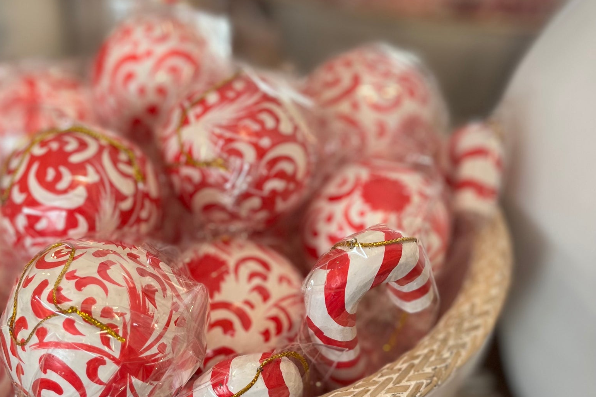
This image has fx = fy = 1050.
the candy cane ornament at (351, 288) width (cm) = 6.2
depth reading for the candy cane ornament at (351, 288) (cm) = 44.0
